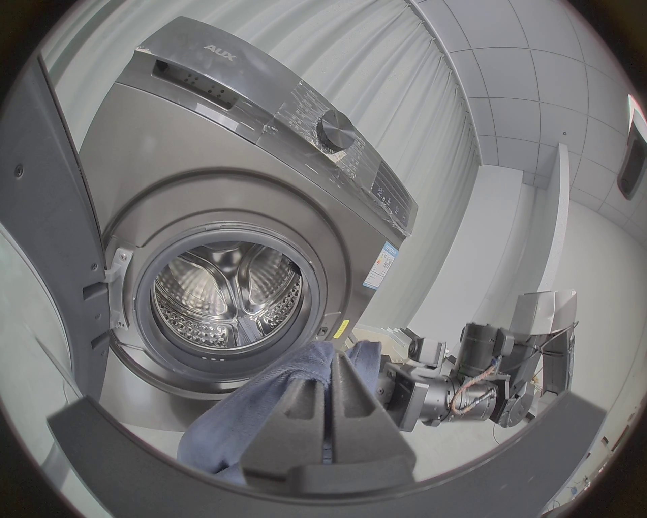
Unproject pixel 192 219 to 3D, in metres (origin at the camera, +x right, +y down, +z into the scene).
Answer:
(-0.163, -0.047, 0.186)

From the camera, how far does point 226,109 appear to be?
5.79 inches

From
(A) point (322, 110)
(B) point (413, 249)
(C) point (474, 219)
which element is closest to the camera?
(A) point (322, 110)

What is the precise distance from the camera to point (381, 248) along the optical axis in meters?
0.37

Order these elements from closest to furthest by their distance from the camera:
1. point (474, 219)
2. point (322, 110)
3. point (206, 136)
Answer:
point (206, 136) < point (322, 110) < point (474, 219)

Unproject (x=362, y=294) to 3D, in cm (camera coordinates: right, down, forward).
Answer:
(9.1, 8.5, 39.8)

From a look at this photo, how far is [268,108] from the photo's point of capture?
16.2 centimetres

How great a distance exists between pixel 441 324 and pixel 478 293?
631 millimetres

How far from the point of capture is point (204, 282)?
0.48m

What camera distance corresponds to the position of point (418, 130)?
1035 mm

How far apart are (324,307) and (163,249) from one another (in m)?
0.30

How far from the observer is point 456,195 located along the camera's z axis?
1.74 m

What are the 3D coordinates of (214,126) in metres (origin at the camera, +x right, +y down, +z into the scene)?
(-0.122, -0.149, 0.150)

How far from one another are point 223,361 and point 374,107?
1320 millimetres

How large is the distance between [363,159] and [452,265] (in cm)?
249.7

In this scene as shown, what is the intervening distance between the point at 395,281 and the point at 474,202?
1917 mm

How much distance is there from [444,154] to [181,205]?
6.564 ft

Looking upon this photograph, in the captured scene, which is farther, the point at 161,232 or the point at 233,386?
the point at 233,386

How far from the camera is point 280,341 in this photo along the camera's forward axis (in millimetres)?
383

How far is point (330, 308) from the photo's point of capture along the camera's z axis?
36.9cm

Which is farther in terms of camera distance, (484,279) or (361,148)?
(484,279)

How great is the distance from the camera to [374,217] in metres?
0.33

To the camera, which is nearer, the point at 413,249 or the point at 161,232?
the point at 161,232
